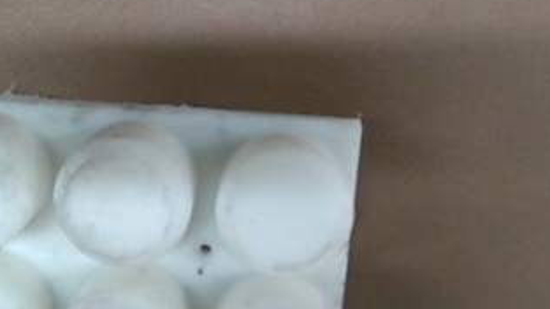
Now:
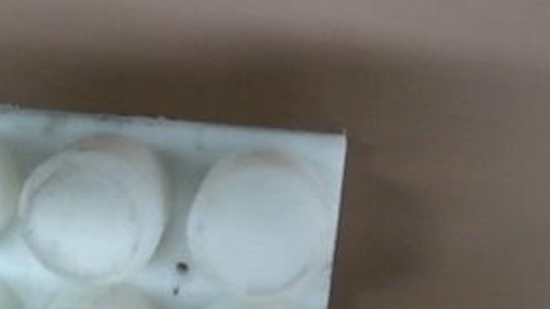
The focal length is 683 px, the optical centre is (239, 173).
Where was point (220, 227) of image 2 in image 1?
moved
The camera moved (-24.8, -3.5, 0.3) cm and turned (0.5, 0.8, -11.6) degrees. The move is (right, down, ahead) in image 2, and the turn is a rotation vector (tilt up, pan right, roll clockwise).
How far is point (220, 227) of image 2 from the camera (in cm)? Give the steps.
Same point in image 1: it moved, so can't triangulate
Depth by eye ≈ 12.4 cm
